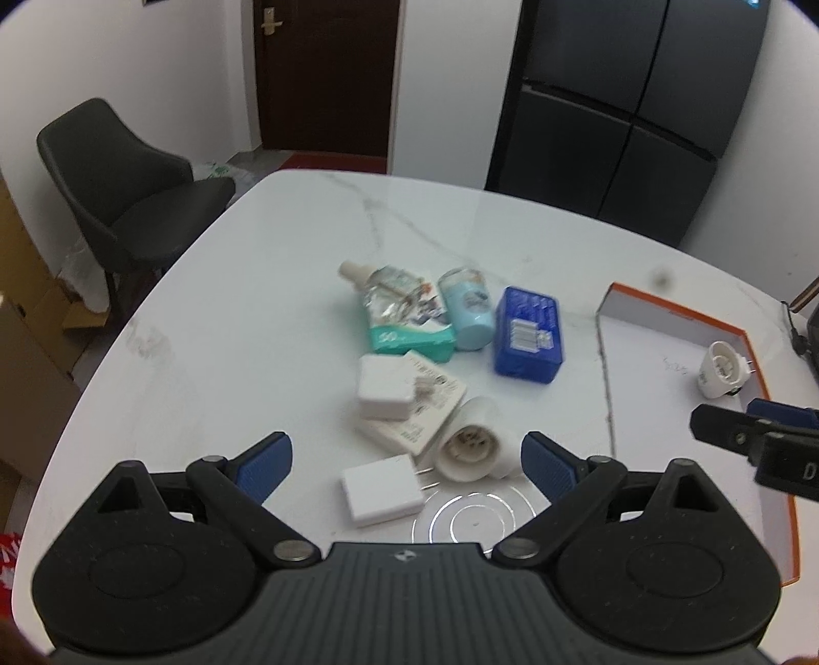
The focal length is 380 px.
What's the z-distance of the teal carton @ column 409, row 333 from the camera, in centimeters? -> 32.4
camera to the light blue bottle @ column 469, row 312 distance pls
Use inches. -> 13.1
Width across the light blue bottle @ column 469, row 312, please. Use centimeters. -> 4.4
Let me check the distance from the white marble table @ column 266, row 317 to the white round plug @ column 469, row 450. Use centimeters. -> 23.2
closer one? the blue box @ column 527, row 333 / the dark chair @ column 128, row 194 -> blue box
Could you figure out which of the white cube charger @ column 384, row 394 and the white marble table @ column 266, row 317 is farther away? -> white marble table
